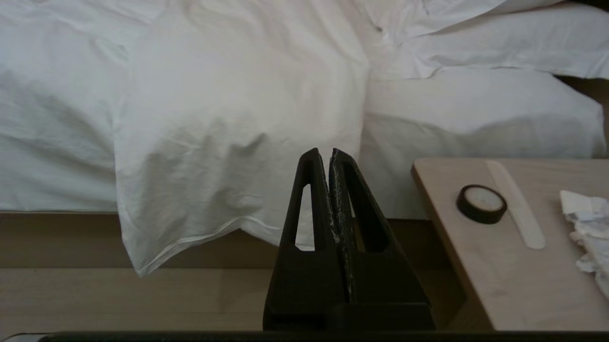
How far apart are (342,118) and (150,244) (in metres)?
0.322

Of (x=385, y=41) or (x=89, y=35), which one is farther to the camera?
(x=385, y=41)

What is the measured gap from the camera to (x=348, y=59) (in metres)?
0.429

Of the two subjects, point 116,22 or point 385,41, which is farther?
point 385,41

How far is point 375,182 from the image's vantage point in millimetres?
565

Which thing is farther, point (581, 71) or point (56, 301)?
point (56, 301)

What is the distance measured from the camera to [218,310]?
773 millimetres

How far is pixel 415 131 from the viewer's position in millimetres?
510

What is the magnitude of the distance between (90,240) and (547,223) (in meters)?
0.921

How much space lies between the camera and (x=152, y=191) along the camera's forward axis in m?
0.403

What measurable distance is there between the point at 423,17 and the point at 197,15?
398mm

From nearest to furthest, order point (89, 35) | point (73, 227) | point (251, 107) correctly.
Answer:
1. point (251, 107)
2. point (89, 35)
3. point (73, 227)

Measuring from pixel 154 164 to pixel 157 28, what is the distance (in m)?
0.204

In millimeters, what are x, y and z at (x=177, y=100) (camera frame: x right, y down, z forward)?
(-157, -88, 377)

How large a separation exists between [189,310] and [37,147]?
0.505 m

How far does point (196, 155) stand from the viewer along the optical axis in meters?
0.385

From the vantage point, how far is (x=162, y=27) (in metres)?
0.438

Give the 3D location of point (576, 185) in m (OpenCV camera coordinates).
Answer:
(0.406, 0.020, 0.457)

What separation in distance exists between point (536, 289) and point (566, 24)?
52.4 centimetres

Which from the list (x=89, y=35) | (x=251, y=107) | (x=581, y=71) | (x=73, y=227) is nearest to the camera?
(x=251, y=107)

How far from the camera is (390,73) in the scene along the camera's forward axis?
54.7cm

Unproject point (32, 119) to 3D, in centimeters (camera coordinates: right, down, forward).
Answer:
(-40.1, -7.8, 44.8)

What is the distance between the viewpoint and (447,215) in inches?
15.73
